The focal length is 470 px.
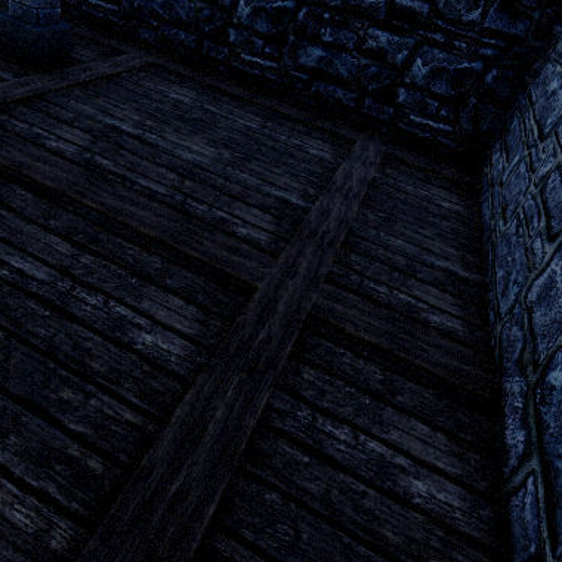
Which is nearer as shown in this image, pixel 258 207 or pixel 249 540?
pixel 249 540

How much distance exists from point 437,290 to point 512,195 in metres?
1.21

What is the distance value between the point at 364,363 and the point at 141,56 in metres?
4.75

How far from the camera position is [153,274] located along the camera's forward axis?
263 cm

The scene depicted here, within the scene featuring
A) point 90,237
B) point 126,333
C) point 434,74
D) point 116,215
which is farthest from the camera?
point 434,74

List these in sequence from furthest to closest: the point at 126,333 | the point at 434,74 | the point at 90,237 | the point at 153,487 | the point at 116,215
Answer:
the point at 434,74, the point at 116,215, the point at 90,237, the point at 126,333, the point at 153,487

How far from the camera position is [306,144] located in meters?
4.76

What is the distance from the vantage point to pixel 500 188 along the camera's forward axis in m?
4.34

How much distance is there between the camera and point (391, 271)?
3380 millimetres

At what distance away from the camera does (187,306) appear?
253cm

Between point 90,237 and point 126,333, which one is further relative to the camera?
point 90,237

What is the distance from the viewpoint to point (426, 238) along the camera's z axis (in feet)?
12.8

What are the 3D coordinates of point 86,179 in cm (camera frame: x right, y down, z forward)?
(-134, -70, 308)

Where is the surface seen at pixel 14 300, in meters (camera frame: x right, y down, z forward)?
(-1.29, 0.09, 2.21)

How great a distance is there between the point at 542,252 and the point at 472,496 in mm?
1440

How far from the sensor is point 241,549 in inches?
69.7

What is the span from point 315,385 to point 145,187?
1850 mm

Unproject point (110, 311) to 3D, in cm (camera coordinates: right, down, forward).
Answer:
(-86, 14, 234)

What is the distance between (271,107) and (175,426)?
4.18 meters

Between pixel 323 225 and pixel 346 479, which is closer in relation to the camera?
pixel 346 479

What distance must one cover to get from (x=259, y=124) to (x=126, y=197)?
2226 mm

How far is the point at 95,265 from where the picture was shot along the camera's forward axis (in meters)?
2.55

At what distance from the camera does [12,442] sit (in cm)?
176
